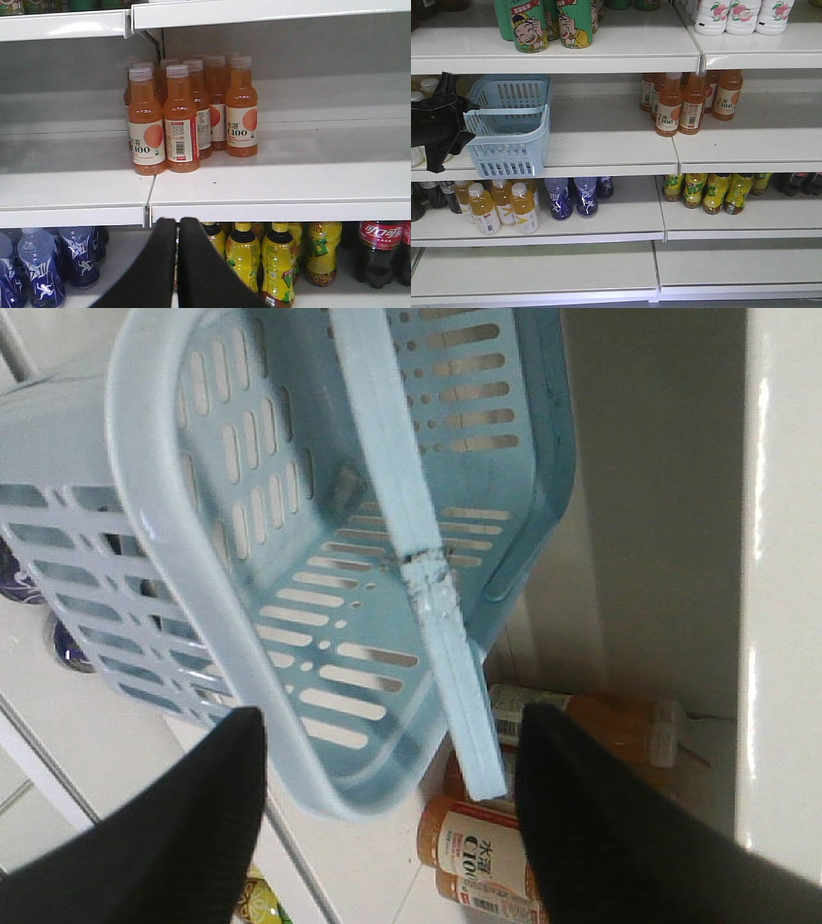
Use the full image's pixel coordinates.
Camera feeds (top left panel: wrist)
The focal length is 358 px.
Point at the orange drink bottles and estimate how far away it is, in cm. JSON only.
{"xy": [179, 114], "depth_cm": 64.0}
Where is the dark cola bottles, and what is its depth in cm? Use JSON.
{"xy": [379, 245], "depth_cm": 72.4}
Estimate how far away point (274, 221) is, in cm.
56.8
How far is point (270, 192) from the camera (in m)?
0.589
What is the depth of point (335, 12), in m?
0.441
